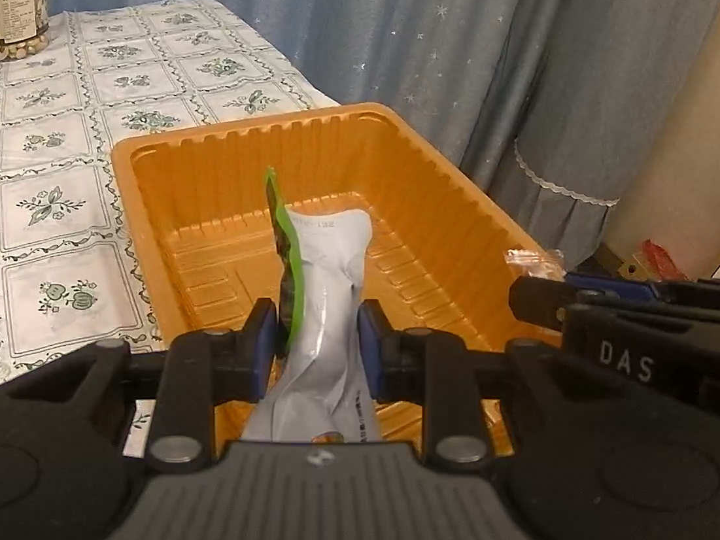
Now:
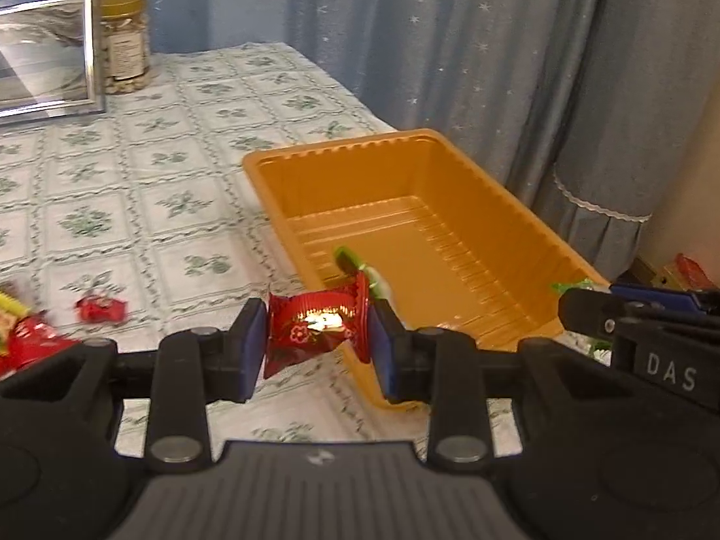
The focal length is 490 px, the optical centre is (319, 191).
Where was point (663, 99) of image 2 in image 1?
[640, 77]
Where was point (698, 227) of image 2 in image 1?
[667, 214]
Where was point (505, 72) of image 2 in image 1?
[465, 39]
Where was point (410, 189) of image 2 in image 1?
[348, 182]
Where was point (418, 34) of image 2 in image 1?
out of view
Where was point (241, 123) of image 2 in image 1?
[141, 94]
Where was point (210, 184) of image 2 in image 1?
[87, 176]
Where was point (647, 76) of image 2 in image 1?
[623, 51]
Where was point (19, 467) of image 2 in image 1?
on the gripper
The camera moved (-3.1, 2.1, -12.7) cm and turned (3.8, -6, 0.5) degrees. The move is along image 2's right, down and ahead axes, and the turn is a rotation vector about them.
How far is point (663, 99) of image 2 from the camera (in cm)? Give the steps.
Same point in image 1: (640, 77)
Lens distortion: too large to triangulate
Depth by eye ≈ 101.9 cm
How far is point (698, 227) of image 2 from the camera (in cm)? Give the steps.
Same point in image 1: (667, 214)
Lens distortion: too large to triangulate
Depth by eye ≈ 124.7 cm
